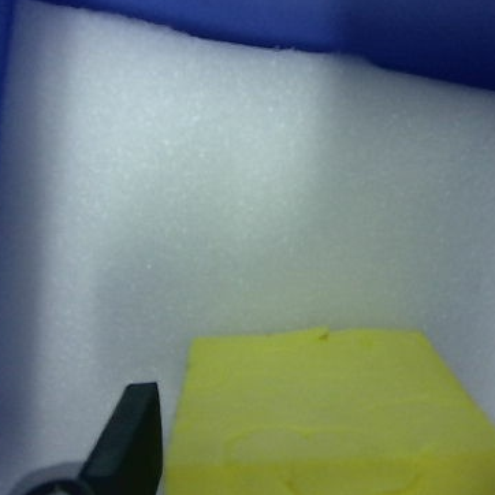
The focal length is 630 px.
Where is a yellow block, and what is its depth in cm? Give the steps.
Position in the image: (317, 413)
Endpoints: (177, 413), (483, 413)
Span in pixels = 483 - 177 = 306 px
Real span: about 6.1 cm
Depth = focal length * real span / span in pixels = 630 * 6.1 / 306 = 12.6 cm
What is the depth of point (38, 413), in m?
0.166
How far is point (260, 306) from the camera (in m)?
0.169
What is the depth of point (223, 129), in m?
0.163
